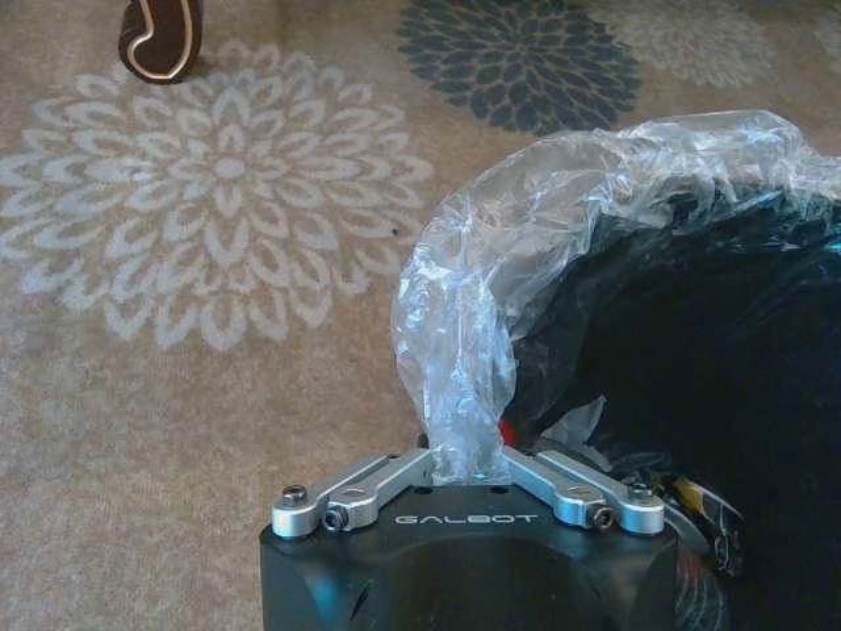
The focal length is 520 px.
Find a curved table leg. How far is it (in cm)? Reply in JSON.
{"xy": [159, 37], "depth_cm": 57.6}
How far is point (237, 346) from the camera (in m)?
0.477
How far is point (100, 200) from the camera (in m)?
0.528
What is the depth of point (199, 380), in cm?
45.5
